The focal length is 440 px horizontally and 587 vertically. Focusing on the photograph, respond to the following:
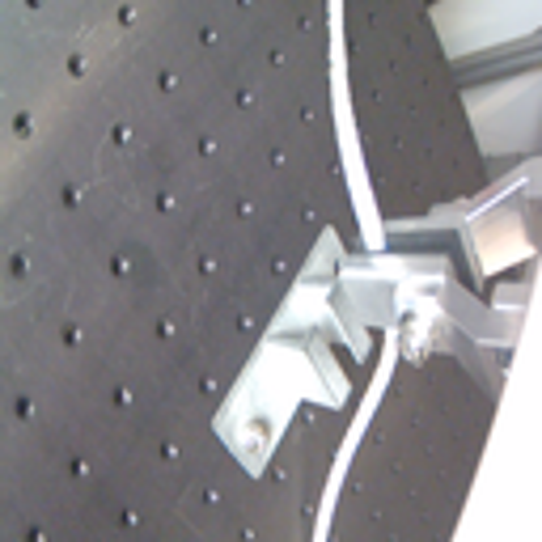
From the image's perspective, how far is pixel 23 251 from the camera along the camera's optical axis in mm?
130

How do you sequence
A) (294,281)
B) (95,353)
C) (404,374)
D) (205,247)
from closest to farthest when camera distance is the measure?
(95,353)
(205,247)
(294,281)
(404,374)

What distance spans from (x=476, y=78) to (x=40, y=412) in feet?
3.610

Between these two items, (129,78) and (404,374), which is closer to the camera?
(129,78)

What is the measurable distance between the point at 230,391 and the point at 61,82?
4.29 inches

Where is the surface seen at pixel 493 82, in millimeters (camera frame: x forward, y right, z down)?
(1017, 585, -364)

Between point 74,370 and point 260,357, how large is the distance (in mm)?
75

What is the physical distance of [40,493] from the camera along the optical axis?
13.1 cm

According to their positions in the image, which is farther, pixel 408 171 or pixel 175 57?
pixel 408 171

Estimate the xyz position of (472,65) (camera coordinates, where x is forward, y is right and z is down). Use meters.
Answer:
(0.959, 0.495, -0.371)

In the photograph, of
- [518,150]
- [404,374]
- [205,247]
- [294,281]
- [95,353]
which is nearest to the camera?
[95,353]

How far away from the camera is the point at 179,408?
16.3cm

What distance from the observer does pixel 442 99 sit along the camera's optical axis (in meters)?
0.277

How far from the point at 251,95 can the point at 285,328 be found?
0.076 m

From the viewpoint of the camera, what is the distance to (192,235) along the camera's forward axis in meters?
0.167

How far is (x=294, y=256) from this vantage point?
19.7 centimetres

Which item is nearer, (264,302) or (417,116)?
(264,302)

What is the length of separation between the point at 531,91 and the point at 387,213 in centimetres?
99.4

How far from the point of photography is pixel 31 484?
0.424ft

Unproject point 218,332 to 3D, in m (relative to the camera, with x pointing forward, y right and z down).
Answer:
(0.173, -0.019, 0.018)

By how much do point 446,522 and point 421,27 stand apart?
0.257m

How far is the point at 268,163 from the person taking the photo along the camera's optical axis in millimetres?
189

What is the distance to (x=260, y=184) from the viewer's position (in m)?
0.186
